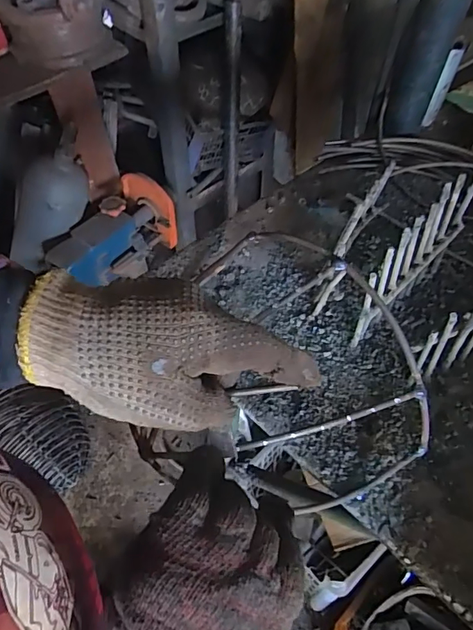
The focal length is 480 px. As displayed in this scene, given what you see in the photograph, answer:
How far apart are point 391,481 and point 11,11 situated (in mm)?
1125

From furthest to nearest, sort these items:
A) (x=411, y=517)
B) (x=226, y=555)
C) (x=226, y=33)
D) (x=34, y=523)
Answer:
(x=226, y=33) → (x=411, y=517) → (x=34, y=523) → (x=226, y=555)

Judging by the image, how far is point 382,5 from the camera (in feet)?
4.125

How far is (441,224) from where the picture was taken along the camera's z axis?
0.450 m

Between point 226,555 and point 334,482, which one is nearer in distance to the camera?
point 226,555

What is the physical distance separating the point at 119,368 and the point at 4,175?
1.538m

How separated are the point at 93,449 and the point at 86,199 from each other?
679 mm

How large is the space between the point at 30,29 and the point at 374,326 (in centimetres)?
95.3

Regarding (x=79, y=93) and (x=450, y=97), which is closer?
(x=450, y=97)

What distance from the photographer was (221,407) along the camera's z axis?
0.279m

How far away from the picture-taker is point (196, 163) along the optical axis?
4.582 feet

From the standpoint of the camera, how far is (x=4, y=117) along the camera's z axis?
1.402m

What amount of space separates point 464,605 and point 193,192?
1.255 meters

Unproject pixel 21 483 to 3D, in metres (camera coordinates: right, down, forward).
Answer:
(-0.135, 0.106, 0.289)

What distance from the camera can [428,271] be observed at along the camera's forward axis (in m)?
0.509

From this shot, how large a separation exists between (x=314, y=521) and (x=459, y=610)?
742 mm

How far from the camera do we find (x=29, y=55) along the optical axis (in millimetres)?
1018

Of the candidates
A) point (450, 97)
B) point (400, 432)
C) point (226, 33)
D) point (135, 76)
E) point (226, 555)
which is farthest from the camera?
point (135, 76)

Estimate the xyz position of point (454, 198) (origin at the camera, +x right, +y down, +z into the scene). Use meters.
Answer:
(0.191, -0.101, 0.433)

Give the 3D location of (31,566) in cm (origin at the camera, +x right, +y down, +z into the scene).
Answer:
(-11.3, 13.9, 25.3)

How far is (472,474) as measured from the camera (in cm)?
38.3

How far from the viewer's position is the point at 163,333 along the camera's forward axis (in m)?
0.254
